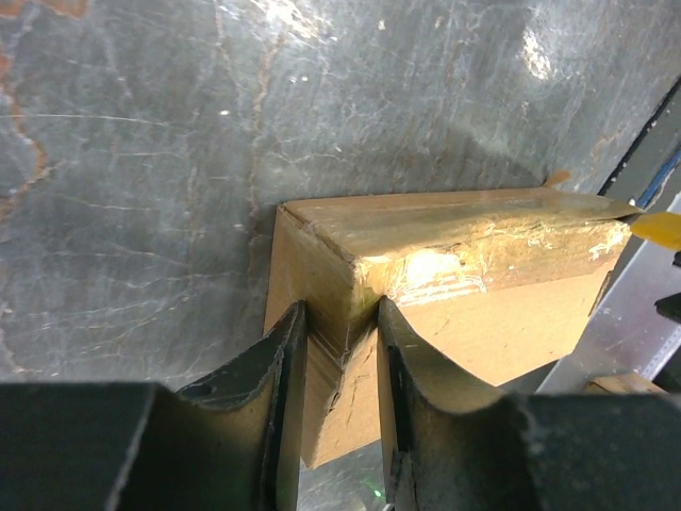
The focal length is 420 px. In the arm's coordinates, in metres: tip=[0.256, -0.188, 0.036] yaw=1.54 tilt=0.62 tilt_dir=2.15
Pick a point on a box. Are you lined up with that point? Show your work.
Box: at (495, 274)
Going straight down, the gripper lands at: (341, 309)
Offset right in the picture ≈ 0.066 m
Offset up in the picture ≈ 0.000 m
Picture right, in the arm's axes = (cos(yaw), sin(yaw)) = (cos(1.54), sin(1.54)) = (0.031, 1.000)
Picture up, in the arm's axes = (-sin(yaw), cos(yaw)) = (-1.000, 0.031)
Move = offset right · picture right + offset up · picture up = 0.066 · (0.031, 1.000) + 0.000 · (-1.000, 0.031) = (0.002, 0.066) m
Target = tip + move = (0.256, -0.188) + (0.002, 0.066) = (0.258, -0.122) m
Length of the move = √(0.002² + 0.066²) = 0.066 m
Lined up (within 0.02 m)? 0.066 ≥ 0.02, so no
